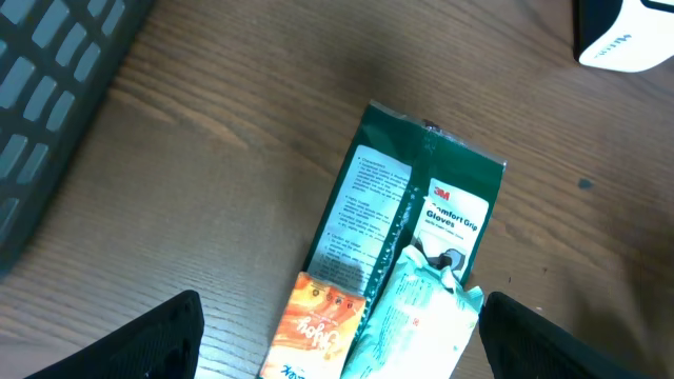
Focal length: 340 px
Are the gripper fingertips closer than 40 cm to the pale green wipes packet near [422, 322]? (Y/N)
Y
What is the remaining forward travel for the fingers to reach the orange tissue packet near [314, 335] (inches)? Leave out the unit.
3.7
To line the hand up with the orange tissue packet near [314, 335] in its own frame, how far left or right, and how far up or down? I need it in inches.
0.6 left and 4.7 down
